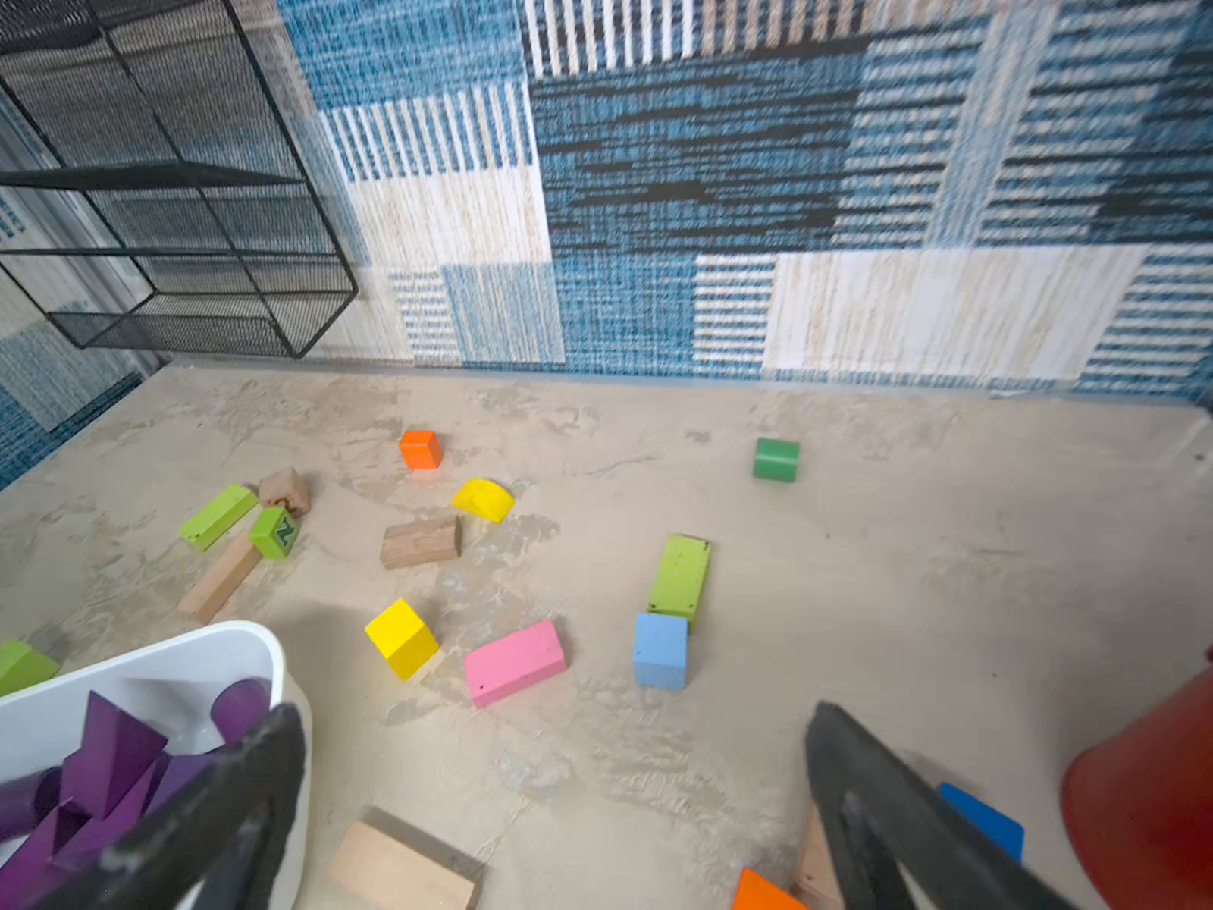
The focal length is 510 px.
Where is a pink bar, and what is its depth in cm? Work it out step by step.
Position in the image: (521, 658)
Edge pixels: (468, 683), (559, 642)
Size in the image = sqrt((559 - 468)**2 + (683 - 642)**2) = 100 px
True size ~ 6.1 cm
Distance from the camera = focal length * true size / size in the image = 510 * 6.1 / 100 = 31.1 cm
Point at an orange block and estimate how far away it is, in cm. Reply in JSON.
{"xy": [421, 447], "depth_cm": 46.8}
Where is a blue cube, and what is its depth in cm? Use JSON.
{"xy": [658, 658], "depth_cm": 29.4}
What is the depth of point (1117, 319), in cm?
41.5
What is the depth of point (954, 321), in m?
0.452
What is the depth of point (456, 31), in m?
0.422
